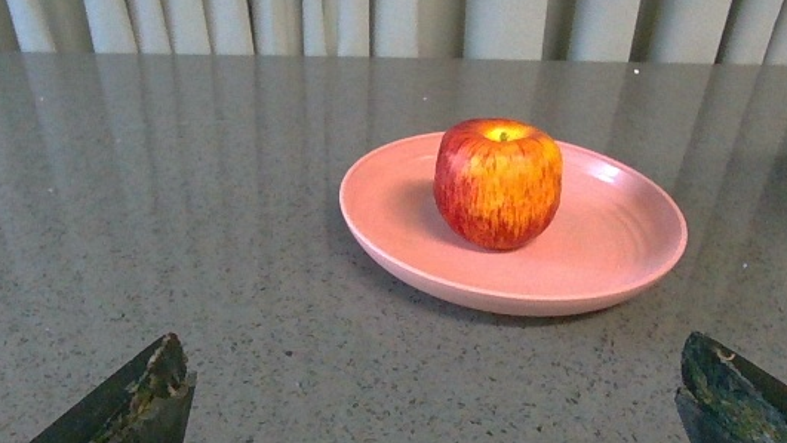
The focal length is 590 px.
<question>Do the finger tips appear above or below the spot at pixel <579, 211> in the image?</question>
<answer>below</answer>
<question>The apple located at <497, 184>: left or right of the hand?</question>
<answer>right</answer>
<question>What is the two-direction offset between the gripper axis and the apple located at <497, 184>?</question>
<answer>right: 0.056 meters, then down: 0.066 meters</answer>
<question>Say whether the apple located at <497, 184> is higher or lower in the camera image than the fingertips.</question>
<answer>higher</answer>
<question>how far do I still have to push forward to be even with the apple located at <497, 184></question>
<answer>approximately 0.190 meters</answer>
